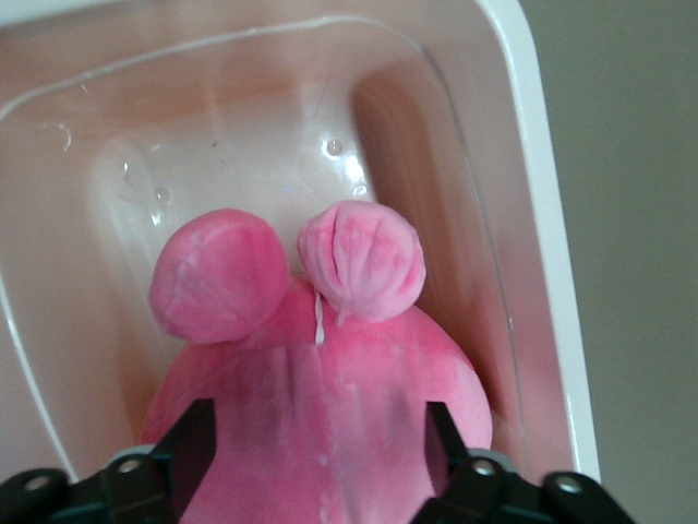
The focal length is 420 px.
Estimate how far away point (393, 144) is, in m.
0.269
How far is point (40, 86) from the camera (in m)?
0.161
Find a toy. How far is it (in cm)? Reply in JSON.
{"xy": [321, 365], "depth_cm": 17.7}
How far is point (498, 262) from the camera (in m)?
0.196
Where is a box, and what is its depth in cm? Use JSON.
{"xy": [151, 115], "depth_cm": 23.2}
